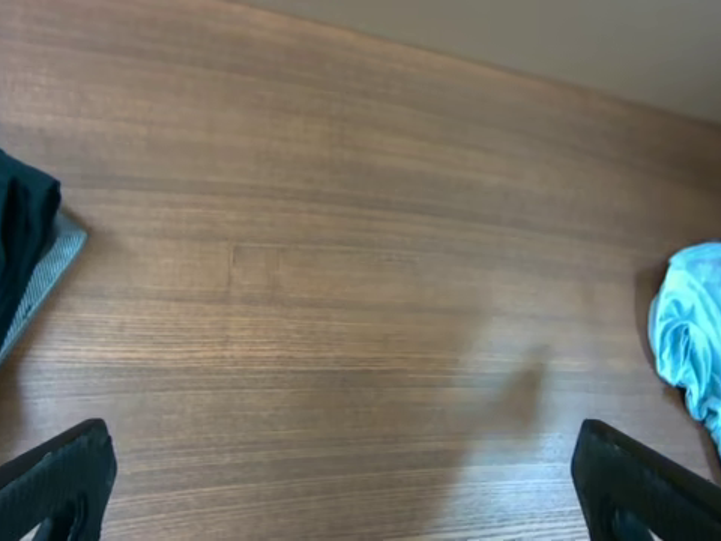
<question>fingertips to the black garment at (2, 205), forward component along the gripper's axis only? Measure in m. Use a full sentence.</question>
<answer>The approach depth from the fingertips to the black garment at (2, 205) is about 0.192m.</answer>
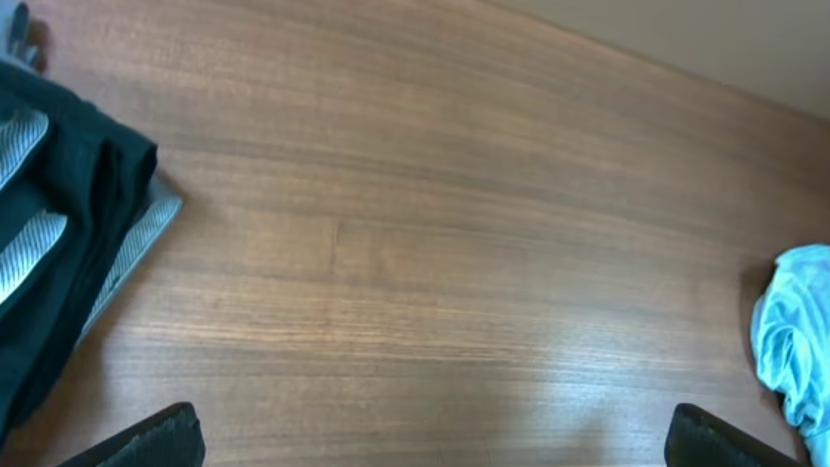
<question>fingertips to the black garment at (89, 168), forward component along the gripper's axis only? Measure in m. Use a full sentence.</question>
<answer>The approach depth from the fingertips to the black garment at (89, 168) is about 0.164m.</answer>
